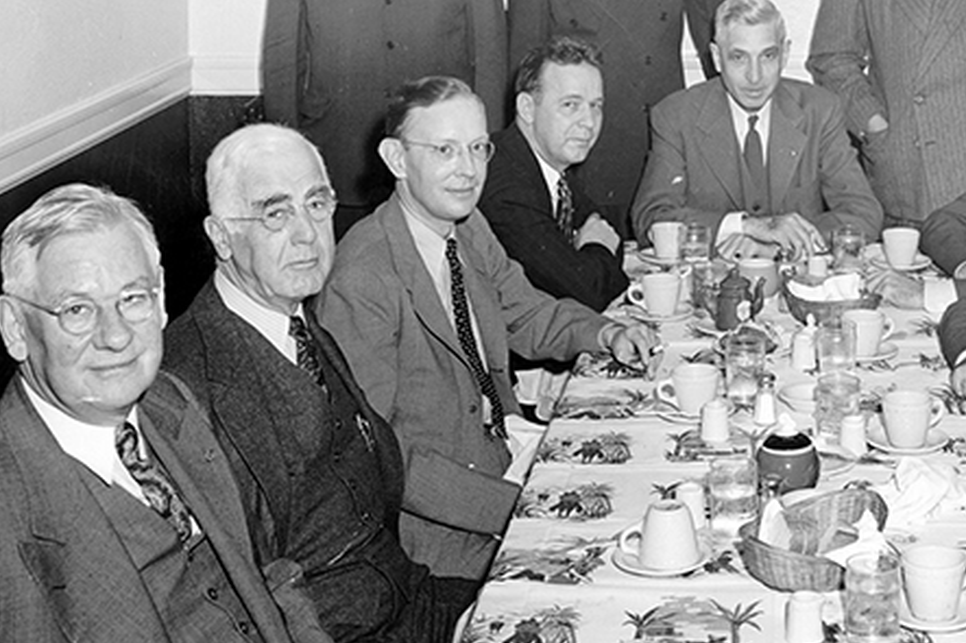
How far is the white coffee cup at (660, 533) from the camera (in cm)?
305.5
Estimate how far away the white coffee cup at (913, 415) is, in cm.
372.9
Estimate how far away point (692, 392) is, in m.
3.984
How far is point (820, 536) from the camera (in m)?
3.117
